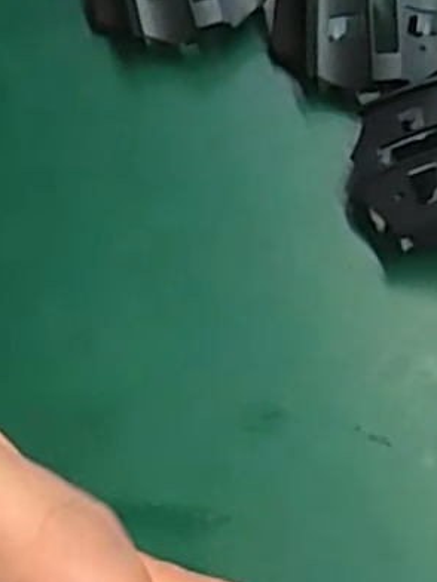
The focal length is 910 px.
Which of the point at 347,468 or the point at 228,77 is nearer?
the point at 347,468

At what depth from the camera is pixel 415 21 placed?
336mm

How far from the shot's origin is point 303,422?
28.8cm

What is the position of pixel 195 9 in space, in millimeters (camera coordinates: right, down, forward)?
(-9, -109, 352)

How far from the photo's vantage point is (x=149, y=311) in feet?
1.049

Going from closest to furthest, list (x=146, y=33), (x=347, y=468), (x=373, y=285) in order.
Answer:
(x=347, y=468)
(x=373, y=285)
(x=146, y=33)

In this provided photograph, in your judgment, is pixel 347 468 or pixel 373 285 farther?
pixel 373 285

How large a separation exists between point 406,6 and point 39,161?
15.2 centimetres

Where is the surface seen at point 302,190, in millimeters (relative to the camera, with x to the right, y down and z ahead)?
(31, -37, 333)

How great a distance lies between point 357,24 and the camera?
0.338 meters

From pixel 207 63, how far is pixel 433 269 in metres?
0.127

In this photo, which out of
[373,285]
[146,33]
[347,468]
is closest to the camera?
[347,468]

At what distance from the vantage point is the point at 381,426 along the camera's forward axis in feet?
0.938

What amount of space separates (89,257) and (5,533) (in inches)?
8.37

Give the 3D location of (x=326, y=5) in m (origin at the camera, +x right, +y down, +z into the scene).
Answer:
(0.041, -0.108, 0.342)

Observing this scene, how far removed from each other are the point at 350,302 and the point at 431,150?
58 millimetres

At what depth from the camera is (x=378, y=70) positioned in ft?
1.094

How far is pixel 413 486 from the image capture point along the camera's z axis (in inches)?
10.86

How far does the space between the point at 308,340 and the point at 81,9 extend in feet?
0.586

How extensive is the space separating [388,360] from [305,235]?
0.188ft

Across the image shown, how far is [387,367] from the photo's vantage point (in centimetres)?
29.5

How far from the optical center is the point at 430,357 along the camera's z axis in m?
0.296
